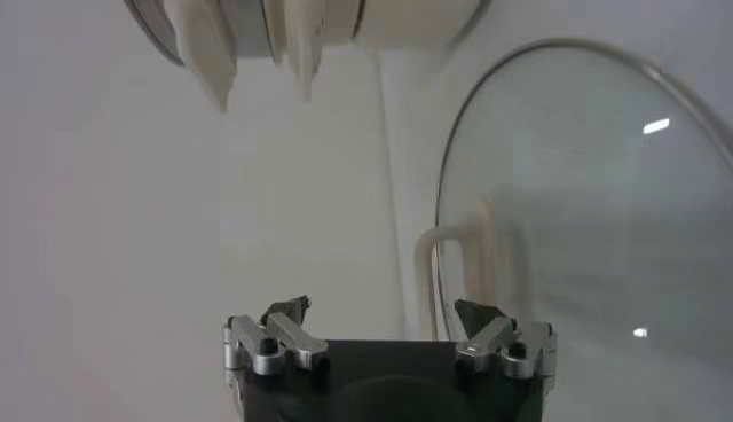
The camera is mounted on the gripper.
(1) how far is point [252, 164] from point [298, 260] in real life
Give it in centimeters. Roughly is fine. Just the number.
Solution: 15
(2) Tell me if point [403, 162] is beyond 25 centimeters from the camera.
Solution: Yep
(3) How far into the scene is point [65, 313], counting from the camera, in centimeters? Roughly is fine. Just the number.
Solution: 50
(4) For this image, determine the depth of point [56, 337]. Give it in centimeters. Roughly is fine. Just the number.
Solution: 50
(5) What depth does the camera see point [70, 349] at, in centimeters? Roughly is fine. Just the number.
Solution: 50
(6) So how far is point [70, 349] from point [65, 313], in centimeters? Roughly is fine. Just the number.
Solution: 5
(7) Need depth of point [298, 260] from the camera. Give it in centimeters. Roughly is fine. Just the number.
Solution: 55
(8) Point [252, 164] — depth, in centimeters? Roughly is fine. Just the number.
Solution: 54
